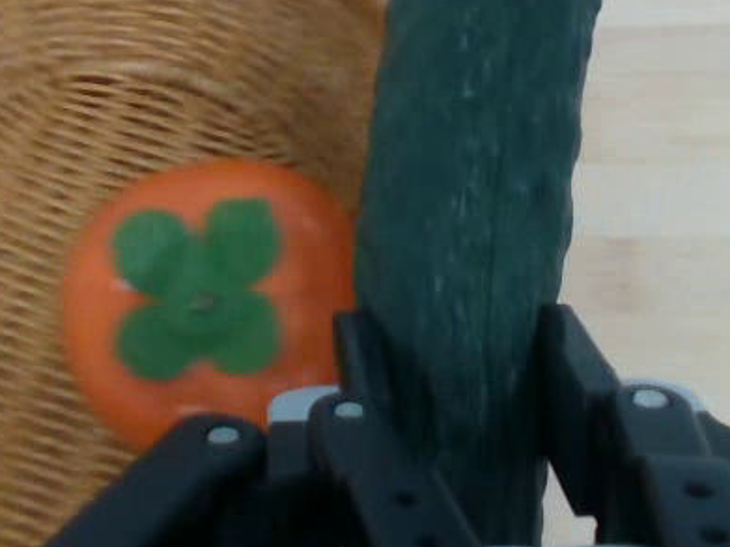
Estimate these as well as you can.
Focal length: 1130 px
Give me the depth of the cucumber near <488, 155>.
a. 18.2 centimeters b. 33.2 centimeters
a. 18.2 centimeters
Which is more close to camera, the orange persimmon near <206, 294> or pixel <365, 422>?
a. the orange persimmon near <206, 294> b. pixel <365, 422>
b. pixel <365, 422>
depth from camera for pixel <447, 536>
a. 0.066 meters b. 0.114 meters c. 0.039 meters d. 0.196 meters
b. 0.114 meters
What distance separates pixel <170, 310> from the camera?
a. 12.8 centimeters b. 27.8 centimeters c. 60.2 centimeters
b. 27.8 centimeters
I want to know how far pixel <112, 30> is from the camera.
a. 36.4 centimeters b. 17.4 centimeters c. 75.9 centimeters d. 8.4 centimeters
a. 36.4 centimeters
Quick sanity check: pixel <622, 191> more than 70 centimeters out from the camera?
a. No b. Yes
a. No
